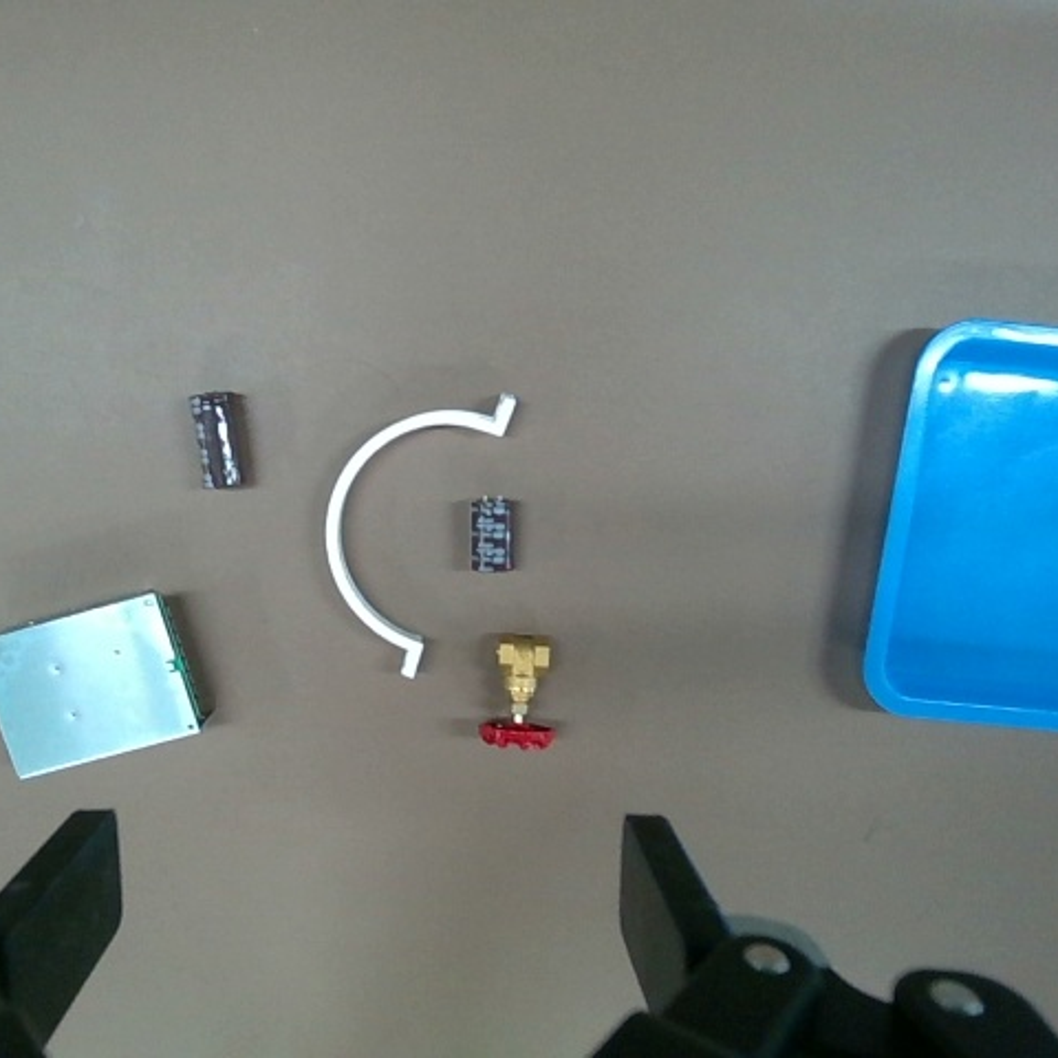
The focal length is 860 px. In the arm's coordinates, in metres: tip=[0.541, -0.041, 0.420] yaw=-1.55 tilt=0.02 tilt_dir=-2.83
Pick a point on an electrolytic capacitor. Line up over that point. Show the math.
Electrolytic capacitor: at (212, 408)
Going straight down, the gripper lands at: (405, 562)
Error right in the picture ≈ -0.122 m
Error up in the picture ≈ 0.106 m
Picture right, in the arm's axes = (cos(yaw), sin(yaw)) = (cos(-1.55), sin(-1.55)) = (0.021, -1.000)
Picture up, in the arm's axes = (-sin(yaw), cos(yaw)) = (1.000, 0.021)
Move = error right × picture right + error up × picture up = -0.122 × (0.021, -1.000) + 0.106 × (1.000, 0.021) = (0.103, 0.124) m
Target = tip + move = (0.541, -0.041) + (0.103, 0.124) = (0.644, 0.083) m
Distance to move = √(0.103² + 0.124²) = 0.161 m
Lined up before moving (within 0.02 m)? 0.161 ≥ 0.02, so no
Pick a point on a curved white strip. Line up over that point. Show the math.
Curved white strip: at (492, 424)
Going straight down, the gripper lands at: (405, 562)
Error right in the picture ≈ 0.058 m
Error up in the picture ≈ 0.093 m
Picture right, in the arm's axes = (cos(yaw), sin(yaw)) = (cos(-1.55), sin(-1.55)) = (0.021, -1.000)
Picture up, in the arm's axes = (-sin(yaw), cos(yaw)) = (1.000, 0.021)
Move = error right × picture right + error up × picture up = 0.058 × (0.021, -1.000) + 0.093 × (1.000, 0.021) = (0.094, -0.056) m
Target = tip + move = (0.541, -0.041) + (0.094, -0.056) = (0.635, -0.097) m
Distance to move = √(0.094² + (-0.056)²) = 0.109 m
Lined up before moving (within 0.02 m)? 0.109 ≥ 0.02, so no
